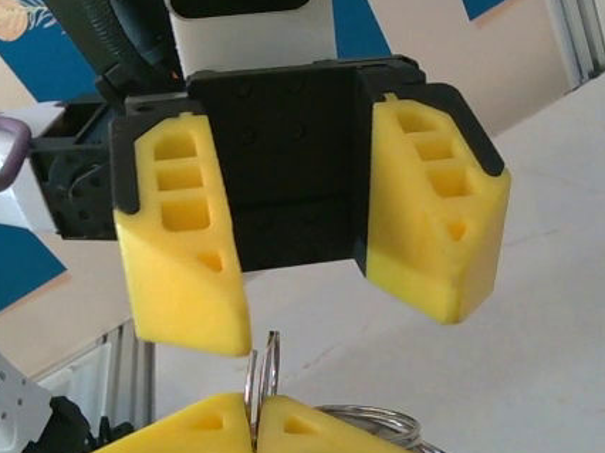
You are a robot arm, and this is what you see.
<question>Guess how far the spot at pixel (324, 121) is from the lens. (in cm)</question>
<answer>About 17.4 cm.</answer>
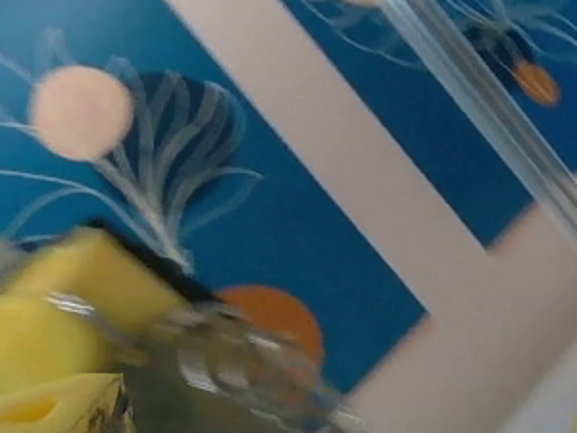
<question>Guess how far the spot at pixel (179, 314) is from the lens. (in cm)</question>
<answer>About 20.5 cm.</answer>
